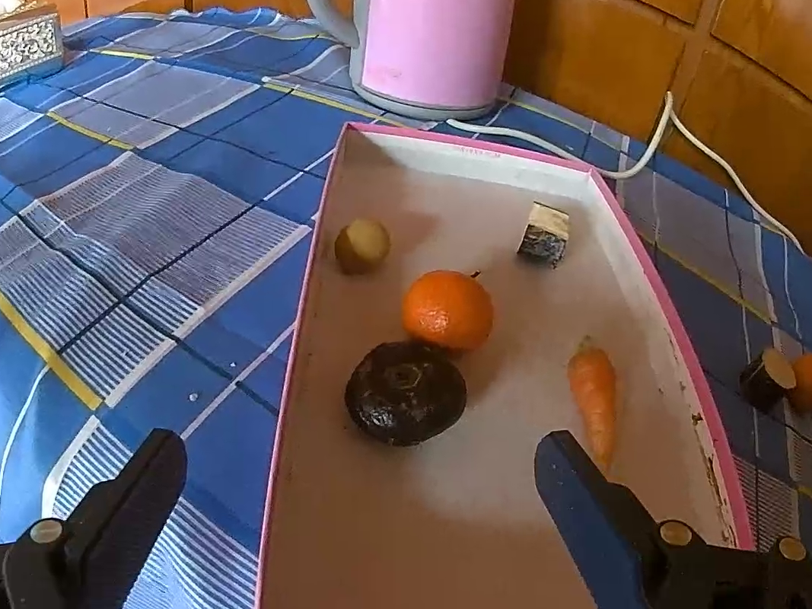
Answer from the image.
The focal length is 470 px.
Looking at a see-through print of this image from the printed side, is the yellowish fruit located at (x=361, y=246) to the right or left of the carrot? left
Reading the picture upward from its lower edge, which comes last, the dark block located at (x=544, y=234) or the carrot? the dark block
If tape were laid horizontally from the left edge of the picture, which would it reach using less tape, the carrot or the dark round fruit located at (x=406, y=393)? the dark round fruit
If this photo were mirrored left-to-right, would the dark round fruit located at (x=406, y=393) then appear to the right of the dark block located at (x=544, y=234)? yes
